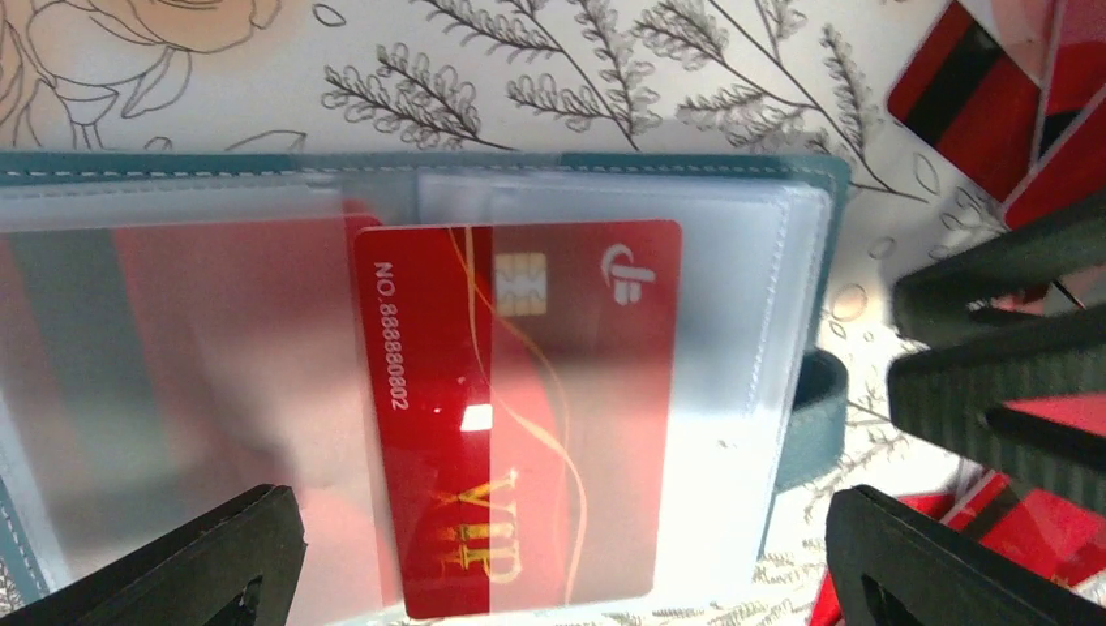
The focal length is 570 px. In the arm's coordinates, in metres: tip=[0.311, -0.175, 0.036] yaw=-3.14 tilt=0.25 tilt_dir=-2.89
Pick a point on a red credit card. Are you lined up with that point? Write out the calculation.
Red credit card: at (519, 313)
Spot straight below the gripper: (547, 463)
Error right in the image ≈ -0.004 m
Error up in the image ≈ 0.032 m
Image right, in the arm's axes = (cos(yaw), sin(yaw)) = (cos(-3.14), sin(-3.14)) = (-1.000, -0.002)
Image up, in the arm's axes = (-sin(yaw), cos(yaw)) = (0.002, -1.000)
Move = error right × image right + error up × image up = -0.004 × (-1.000, -0.002) + 0.032 × (0.002, -1.000) = (0.004, -0.032) m
Goal = tip + move = (0.311, -0.175) + (0.004, -0.032) = (0.315, -0.207) m
Length of the move = √(0.004² + (-0.032)²) = 0.032 m
Lined up (within 0.02 m)? 0.032 ≥ 0.02, so no
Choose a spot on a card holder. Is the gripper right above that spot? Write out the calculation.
Card holder: at (189, 385)
Spot straight below the gripper: (547, 463)
Error right in the image ≈ -0.059 m
Error up in the image ≈ 0.023 m
Image right, in the arm's axes = (cos(yaw), sin(yaw)) = (cos(-3.14), sin(-3.14)) = (-1.000, -0.002)
Image up, in the arm's axes = (-sin(yaw), cos(yaw)) = (0.002, -1.000)
Move = error right × image right + error up × image up = -0.059 × (-1.000, -0.002) + 0.023 × (0.002, -1.000) = (0.059, -0.023) m
Goal = tip + move = (0.311, -0.175) + (0.059, -0.023) = (0.370, -0.198) m
Length of the move = √(0.059² + (-0.023)²) = 0.063 m
Lined up (within 0.02 m)? 0.063 ≥ 0.02, so no
